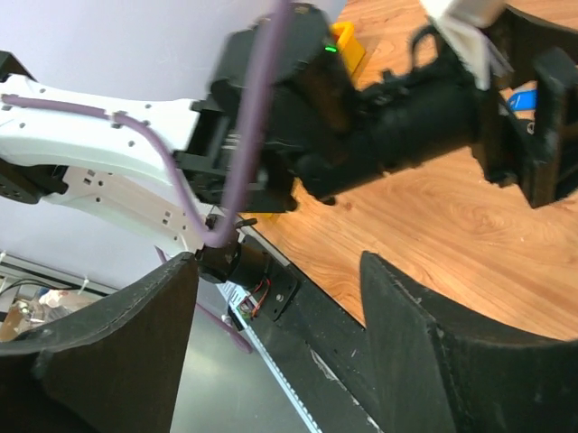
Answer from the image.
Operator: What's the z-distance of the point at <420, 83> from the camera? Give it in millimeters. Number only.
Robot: 227
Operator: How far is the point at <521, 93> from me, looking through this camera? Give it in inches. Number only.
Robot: 16.5
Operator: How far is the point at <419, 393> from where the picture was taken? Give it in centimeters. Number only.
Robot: 8.5
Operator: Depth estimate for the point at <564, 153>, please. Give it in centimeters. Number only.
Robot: 21.0
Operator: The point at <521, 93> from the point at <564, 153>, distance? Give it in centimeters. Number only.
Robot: 25.2
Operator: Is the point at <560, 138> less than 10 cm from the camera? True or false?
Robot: false
